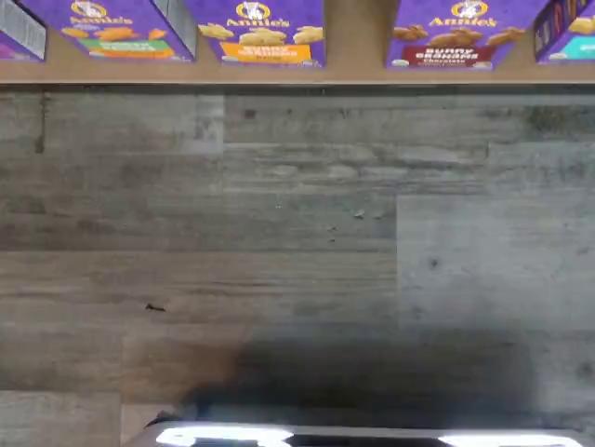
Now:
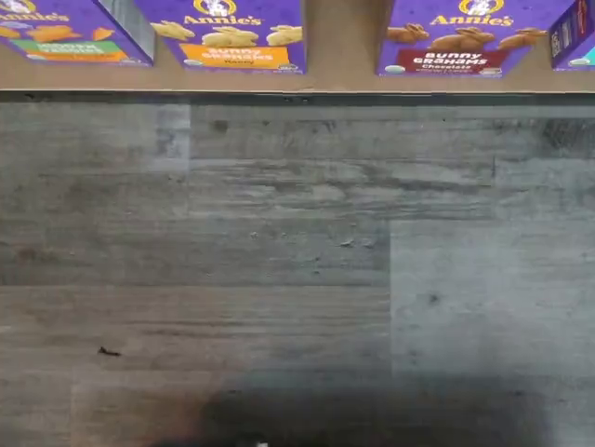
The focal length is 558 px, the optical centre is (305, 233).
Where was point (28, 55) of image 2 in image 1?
[90, 52]
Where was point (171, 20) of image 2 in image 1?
[216, 23]
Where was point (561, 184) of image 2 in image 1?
[547, 164]
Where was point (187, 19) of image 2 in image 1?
[229, 21]
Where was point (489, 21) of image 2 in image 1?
[477, 23]
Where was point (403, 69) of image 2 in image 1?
[407, 63]
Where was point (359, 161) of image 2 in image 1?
[370, 144]
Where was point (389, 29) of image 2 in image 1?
[394, 29]
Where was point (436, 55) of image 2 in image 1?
[435, 51]
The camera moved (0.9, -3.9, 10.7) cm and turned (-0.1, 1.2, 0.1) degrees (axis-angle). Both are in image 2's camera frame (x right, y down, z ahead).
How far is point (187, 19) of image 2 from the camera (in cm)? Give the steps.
In image 1: (229, 21)
Lens distortion: small
Corrected for the turn = (229, 21) rotated by (0.1, -1.2, -0.1) degrees = (217, 19)
Parallax in x = 217 − 187 = 30 px
Pixels from centre = 217 − 305 = -88 px
Depth = (focal length × move right − pixels from centre × move ahead) / parallax = (558 × 0.9 − (-88) × 10.7) / 30 = (502.2 − (-941.6)) / 30 = 1443.8 / 30 = 48.1 cm
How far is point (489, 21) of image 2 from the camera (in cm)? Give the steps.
In image 1: (477, 23)
Lens distortion: small
Corrected for the turn = (477, 23) rotated by (0.1, -1.2, -0.1) degrees = (464, 23)
Parallax in x = 464 − 489 = -25 px
Pixels from centre = 464 − 305 = 159 px
Depth = (focal length × move right − pixels from centre × move ahead) / parallax = (558 × 0.9 − 159 × 10.7) / (-25) = (502.2 − 1701.3) / (-25) = -1199.1 / (-25) = 48.0 cm
